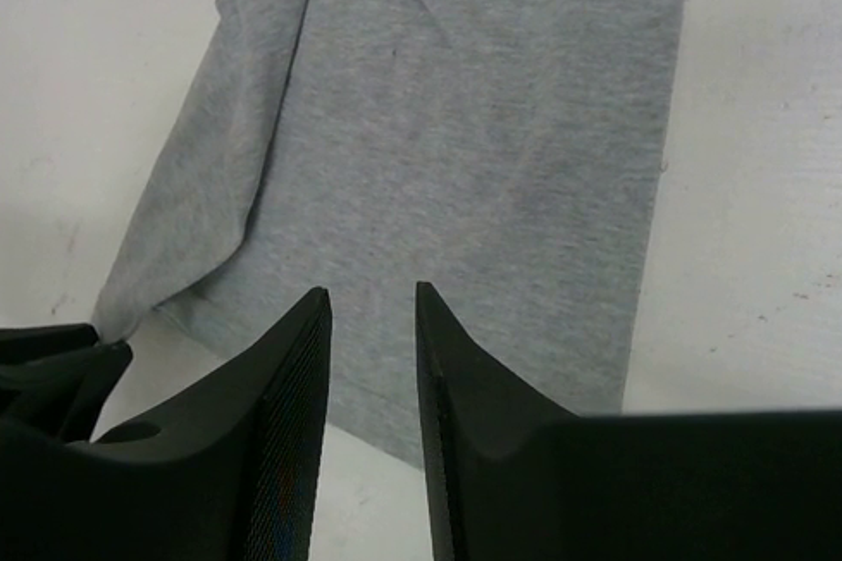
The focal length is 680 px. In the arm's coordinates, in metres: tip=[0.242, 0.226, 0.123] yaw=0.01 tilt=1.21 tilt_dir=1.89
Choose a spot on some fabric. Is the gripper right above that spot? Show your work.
Fabric: at (431, 93)
Going straight down, the gripper lands at: (573, 322)
Offset right in the picture ≈ -0.051 m
Offset up in the picture ≈ 0.094 m
Picture right, in the arm's axes = (cos(yaw), sin(yaw)) = (cos(0.01), sin(0.01)) = (1.000, 0.010)
Picture up, in the arm's axes = (-sin(yaw), cos(yaw)) = (-0.010, 1.000)
Move = offset right × picture right + offset up × picture up = -0.051 × (1.000, 0.010) + 0.094 × (-0.010, 1.000) = (-0.052, 0.093) m
Goal = tip + move = (0.242, 0.226) + (-0.052, 0.093) = (0.190, 0.319) m
Length of the move = √((-0.052)² + 0.093²) = 0.107 m
Lined up (within 0.02 m)? 0.107 ≥ 0.02, so no
